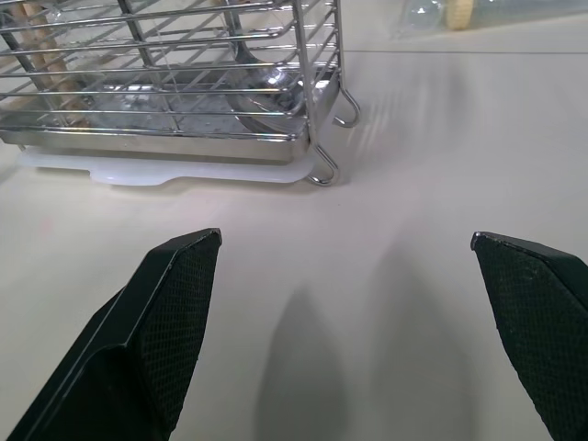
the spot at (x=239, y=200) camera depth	17.9 cm
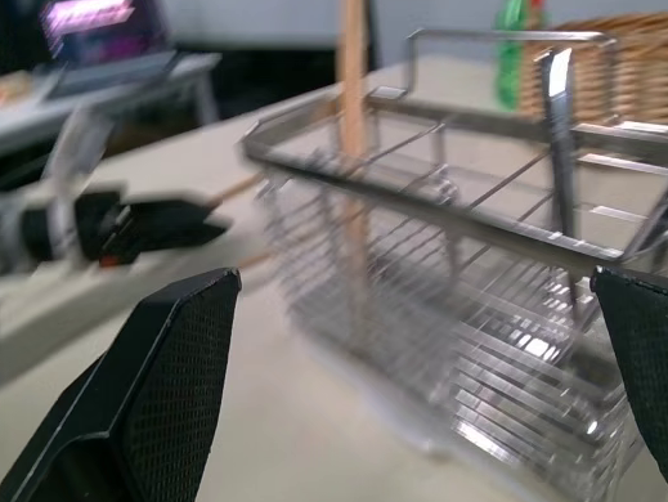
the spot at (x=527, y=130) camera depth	21.3 cm
